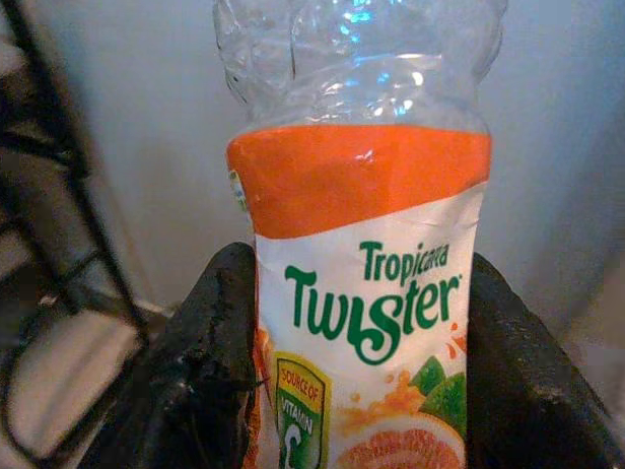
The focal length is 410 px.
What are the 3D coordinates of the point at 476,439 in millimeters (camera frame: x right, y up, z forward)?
(27, -34, 67)

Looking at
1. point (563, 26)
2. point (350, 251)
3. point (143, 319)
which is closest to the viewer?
point (350, 251)

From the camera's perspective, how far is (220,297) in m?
0.069

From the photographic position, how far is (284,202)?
0.062 metres

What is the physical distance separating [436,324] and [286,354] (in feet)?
0.079

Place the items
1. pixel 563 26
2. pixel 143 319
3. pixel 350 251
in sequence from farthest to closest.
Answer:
pixel 143 319 > pixel 563 26 > pixel 350 251

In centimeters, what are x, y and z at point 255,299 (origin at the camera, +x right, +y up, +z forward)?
(-1.0, -1.1, 7.2)

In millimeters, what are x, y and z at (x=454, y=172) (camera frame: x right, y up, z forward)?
(21, 9, 62)

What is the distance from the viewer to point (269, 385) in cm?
6.9

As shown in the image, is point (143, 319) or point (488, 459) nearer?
point (488, 459)

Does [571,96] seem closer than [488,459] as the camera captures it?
No

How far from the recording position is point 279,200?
6.2cm

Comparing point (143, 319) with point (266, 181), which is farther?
point (143, 319)

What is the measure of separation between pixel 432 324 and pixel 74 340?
104.8cm

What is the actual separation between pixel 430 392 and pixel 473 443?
0.048 ft

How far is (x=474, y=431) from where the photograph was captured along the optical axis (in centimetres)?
6.8

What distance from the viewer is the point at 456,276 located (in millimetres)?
65

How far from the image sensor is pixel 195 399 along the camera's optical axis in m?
0.057

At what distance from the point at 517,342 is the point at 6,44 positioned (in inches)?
23.99

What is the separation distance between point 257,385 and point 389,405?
22 millimetres

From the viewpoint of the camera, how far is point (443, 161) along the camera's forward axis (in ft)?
0.199

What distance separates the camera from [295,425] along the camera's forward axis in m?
0.066

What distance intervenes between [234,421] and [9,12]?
0.622m
